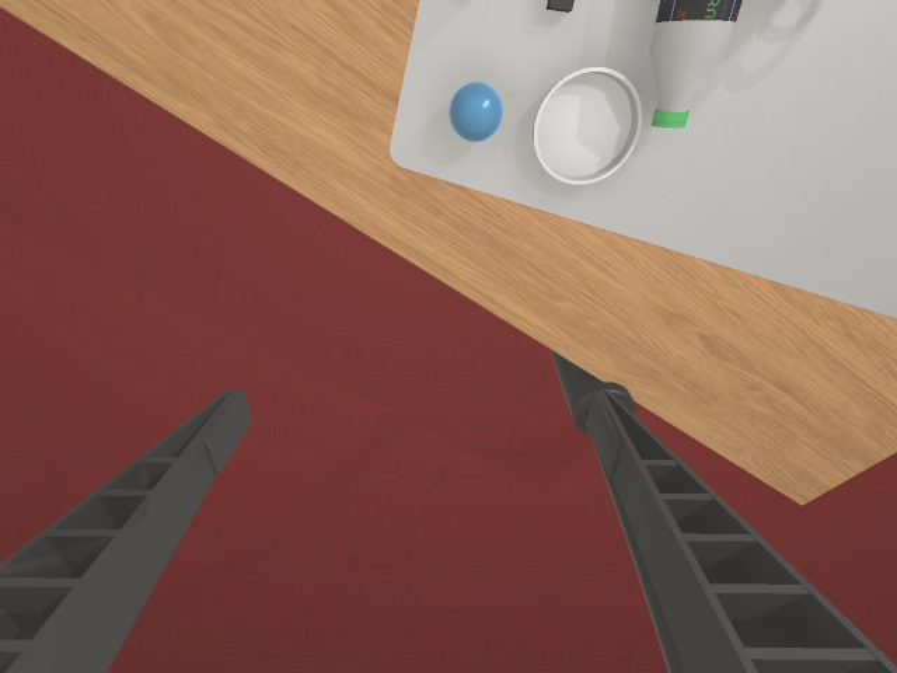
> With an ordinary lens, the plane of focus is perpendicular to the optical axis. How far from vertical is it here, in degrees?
Approximately 58 degrees
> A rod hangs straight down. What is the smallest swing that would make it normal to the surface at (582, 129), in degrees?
Approximately 0 degrees
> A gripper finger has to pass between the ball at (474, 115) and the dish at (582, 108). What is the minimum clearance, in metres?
Approximately 0.034 meters
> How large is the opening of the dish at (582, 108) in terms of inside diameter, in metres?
Approximately 0.098 meters
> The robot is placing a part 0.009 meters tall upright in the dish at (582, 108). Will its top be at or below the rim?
Yep
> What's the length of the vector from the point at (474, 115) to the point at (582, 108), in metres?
Approximately 0.119 meters
